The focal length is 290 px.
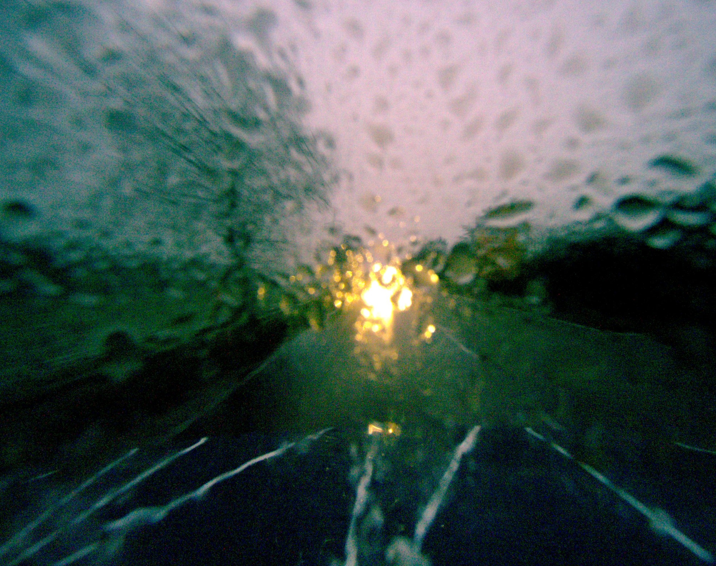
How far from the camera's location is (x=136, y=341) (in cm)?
1789

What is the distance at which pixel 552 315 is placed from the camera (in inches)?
396

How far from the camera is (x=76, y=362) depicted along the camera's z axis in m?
13.8

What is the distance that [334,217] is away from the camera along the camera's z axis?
1556 centimetres

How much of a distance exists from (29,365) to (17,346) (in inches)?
271

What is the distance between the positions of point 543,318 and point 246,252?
1191 centimetres

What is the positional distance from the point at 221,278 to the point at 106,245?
142 inches

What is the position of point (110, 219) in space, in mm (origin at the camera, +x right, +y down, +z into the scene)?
(-7959, -2052, 10092)

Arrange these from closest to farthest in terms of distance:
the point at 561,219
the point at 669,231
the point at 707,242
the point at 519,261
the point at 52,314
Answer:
the point at 707,242 → the point at 669,231 → the point at 561,219 → the point at 519,261 → the point at 52,314

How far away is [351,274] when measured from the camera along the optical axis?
59.0 m

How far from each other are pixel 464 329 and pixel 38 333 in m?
28.8

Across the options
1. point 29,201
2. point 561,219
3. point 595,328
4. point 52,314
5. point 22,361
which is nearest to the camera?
point 29,201

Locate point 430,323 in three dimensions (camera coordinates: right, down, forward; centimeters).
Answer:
(254, 140, 1000)

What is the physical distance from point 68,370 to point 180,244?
7819mm

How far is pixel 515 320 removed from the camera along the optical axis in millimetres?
9885

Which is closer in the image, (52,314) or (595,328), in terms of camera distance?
(595,328)

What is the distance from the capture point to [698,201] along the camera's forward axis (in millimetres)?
9221

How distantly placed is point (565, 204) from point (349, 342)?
1955 cm

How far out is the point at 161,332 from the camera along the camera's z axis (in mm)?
20801

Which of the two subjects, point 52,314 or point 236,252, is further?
point 52,314

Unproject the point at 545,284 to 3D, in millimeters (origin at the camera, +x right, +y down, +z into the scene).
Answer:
(12815, 98, 18893)

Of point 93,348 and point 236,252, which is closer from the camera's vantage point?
point 236,252

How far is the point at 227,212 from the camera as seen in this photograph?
1218 cm
